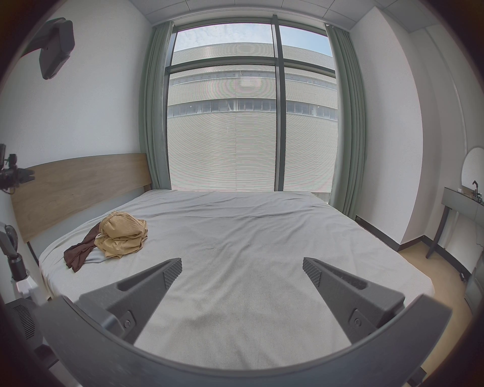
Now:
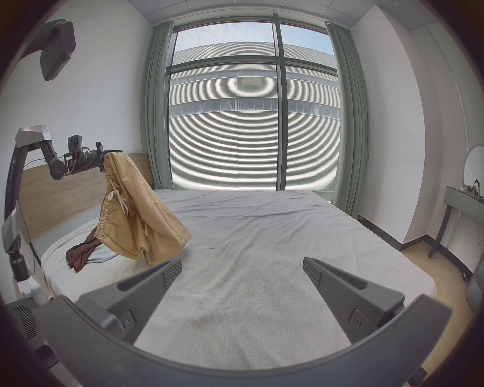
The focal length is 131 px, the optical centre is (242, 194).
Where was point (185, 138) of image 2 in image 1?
[183, 138]
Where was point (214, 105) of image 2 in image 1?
[213, 105]
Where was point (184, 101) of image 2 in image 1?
[183, 101]
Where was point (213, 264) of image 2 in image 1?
[211, 265]
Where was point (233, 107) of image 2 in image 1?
[231, 108]
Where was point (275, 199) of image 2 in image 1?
[273, 200]
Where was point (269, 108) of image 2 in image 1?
[268, 109]
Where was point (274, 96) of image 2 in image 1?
[273, 97]
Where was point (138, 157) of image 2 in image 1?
[136, 157]
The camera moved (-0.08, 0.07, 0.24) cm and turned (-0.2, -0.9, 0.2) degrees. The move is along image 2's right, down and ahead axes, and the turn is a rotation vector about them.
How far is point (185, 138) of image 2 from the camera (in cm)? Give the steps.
Same point in image 1: (183, 138)
Lens distortion: too large to triangulate
Depth by eye ≈ 147.7 cm
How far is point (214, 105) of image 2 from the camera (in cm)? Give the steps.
Same point in image 1: (213, 105)
Lens distortion: too large to triangulate
Depth by eye ≈ 137.3 cm
